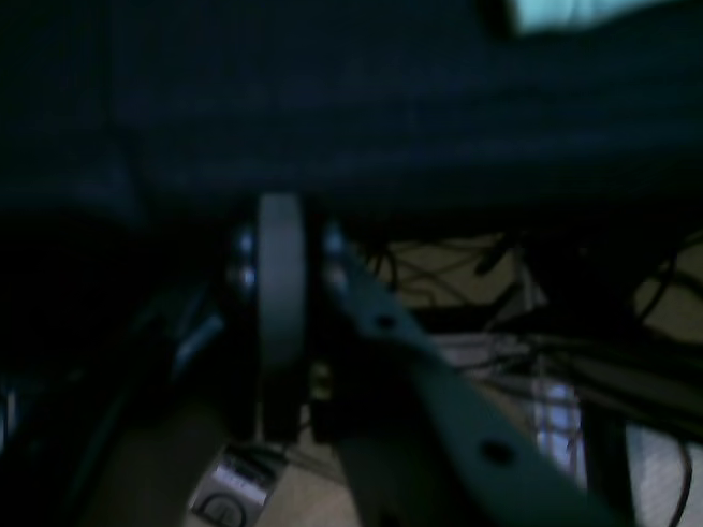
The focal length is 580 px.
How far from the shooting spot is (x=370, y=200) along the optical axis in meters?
0.17

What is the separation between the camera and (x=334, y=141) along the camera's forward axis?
0.547 feet

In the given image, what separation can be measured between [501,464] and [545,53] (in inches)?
5.23

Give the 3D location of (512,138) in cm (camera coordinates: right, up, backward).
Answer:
(4.3, 3.4, -16.6)

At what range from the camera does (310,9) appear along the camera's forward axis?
0.17 meters

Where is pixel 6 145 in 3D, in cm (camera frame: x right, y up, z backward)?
(-10.6, 3.6, -16.7)

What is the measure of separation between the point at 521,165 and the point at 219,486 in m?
0.79

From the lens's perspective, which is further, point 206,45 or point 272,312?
point 206,45

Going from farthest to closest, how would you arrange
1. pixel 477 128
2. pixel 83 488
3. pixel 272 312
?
pixel 477 128 → pixel 272 312 → pixel 83 488

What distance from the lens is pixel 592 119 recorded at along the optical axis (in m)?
0.17

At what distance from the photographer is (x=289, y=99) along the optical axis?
6.58 inches

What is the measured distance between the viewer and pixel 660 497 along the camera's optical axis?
33.52 inches

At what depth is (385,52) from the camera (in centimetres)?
16.7

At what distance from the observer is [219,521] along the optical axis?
834mm

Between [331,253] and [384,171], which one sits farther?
[384,171]

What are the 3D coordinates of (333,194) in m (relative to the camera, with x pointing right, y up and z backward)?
(-0.006, 0.020, -0.167)

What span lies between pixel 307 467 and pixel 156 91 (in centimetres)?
77.3

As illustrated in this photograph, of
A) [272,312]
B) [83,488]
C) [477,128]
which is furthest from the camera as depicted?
[477,128]

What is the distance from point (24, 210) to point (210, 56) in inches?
2.90

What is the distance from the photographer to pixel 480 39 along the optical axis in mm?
166

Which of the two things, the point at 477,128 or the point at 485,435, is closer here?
the point at 485,435

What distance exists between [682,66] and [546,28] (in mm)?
36

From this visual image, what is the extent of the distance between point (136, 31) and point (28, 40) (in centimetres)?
3.5
